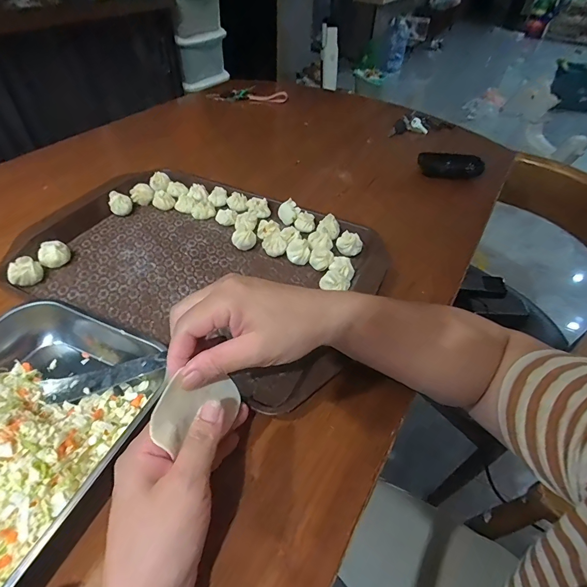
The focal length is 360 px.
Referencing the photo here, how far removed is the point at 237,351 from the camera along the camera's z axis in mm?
245

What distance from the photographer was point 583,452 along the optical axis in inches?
9.37

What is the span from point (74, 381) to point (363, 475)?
267 mm

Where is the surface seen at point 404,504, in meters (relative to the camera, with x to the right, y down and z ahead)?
(0.165, 0.315, 0.536)

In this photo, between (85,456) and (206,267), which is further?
(206,267)

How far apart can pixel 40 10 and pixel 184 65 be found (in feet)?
2.108

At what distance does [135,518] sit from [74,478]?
0.097 meters

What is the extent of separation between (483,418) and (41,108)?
1.626 m

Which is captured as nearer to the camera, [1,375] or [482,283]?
[1,375]

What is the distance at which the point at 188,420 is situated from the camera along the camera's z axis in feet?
0.818

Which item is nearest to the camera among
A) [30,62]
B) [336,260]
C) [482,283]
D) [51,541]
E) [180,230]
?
[51,541]

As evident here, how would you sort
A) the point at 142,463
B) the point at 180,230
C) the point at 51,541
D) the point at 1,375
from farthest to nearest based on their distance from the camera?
the point at 180,230 → the point at 1,375 → the point at 51,541 → the point at 142,463

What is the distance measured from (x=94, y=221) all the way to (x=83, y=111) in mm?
1229

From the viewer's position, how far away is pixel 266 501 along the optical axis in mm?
273

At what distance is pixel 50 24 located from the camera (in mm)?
1221

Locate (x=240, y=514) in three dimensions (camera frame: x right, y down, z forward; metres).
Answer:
(-0.040, 0.165, 0.268)

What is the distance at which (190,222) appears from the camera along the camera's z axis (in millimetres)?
507

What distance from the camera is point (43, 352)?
0.354 m

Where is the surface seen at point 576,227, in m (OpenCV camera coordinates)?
(0.836, -0.196, 1.059)

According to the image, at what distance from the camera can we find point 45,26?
1214 mm

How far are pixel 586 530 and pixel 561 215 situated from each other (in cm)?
104.2

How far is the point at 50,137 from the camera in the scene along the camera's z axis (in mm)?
1325
